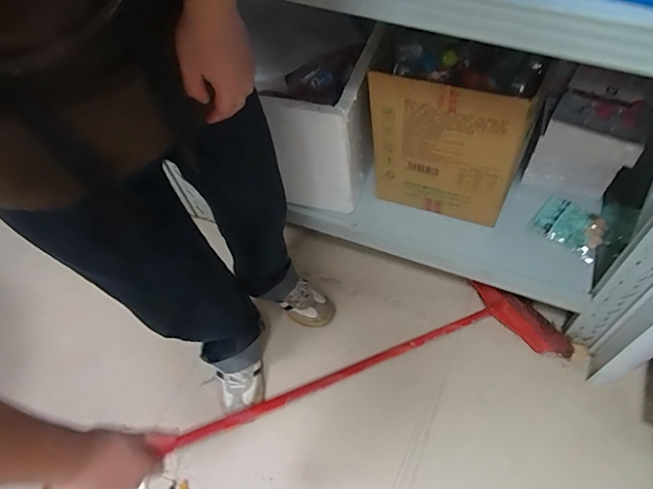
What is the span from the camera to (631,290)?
2.639 ft

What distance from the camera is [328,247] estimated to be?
4.400 ft

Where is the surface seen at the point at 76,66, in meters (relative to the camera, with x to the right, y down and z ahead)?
(-0.253, -0.185, 0.493)

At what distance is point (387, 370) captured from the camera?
1.10 meters

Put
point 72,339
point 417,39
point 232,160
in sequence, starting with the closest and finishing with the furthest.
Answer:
point 232,160
point 417,39
point 72,339

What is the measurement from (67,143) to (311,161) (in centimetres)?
56.7

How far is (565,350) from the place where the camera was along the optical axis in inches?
40.34

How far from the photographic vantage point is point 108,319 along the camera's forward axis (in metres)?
1.43

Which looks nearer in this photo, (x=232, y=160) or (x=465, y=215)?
(x=232, y=160)

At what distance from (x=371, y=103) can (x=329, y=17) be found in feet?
0.91

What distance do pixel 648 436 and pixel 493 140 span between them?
0.78 m

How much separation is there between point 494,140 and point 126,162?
650mm

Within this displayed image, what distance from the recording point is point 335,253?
132.1 cm

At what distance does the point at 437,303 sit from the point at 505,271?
234mm

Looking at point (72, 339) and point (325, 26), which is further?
point (72, 339)

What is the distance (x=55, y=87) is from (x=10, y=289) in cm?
109.7

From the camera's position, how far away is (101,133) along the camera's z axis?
1.769ft

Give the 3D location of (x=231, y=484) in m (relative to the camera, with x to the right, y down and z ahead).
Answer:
(-0.203, 0.535, 1.007)

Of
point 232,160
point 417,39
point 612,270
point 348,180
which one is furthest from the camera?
point 348,180

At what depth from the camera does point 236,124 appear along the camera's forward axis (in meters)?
0.71

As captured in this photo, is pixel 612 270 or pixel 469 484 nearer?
pixel 612 270

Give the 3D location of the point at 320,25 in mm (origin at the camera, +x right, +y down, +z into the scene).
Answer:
(-6, -517, 1033)

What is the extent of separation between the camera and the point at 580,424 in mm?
962
